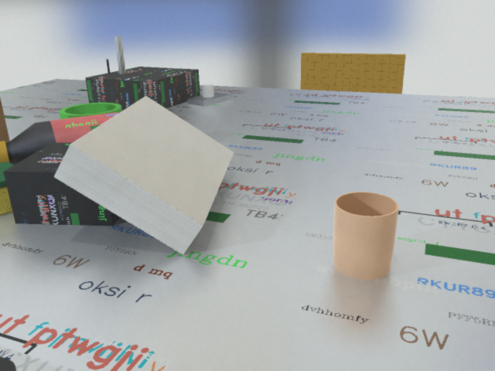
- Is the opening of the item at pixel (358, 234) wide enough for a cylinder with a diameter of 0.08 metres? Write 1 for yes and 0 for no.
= 0
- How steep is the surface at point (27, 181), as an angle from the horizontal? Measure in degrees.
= 90
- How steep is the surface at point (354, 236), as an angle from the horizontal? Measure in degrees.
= 89
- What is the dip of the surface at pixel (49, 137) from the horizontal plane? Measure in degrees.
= 51
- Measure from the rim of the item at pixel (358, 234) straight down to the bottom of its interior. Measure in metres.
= 0.04
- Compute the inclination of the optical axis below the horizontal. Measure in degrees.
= 22
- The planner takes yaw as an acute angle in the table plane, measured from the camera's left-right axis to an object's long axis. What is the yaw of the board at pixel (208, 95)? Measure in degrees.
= 50
